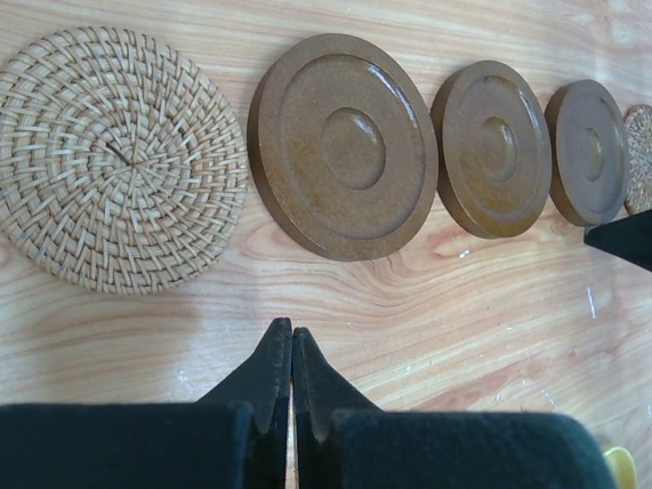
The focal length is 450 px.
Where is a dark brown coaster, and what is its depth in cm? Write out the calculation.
Position in the image: (344, 159)
Edges: (342, 35), (342, 259)
Span in the image = 259 - 35 = 224 px
Actual span ≈ 10.8 cm
Depth = focal length * actual span / span in the image = 450 * 10.8 / 224 = 21.7 cm
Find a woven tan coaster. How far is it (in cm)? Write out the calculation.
Position in the image: (110, 147)
Edges: (70, 280), (151, 38)
Span in the image = sqrt((151 - 70)^2 + (280 - 38)^2) = 255 px
Actual span ≈ 9.8 cm
Depth = focal length * actual span / span in the image = 450 * 9.8 / 255 = 17.3 cm
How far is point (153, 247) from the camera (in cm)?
17.5
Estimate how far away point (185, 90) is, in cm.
17.8
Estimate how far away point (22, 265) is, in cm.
15.5
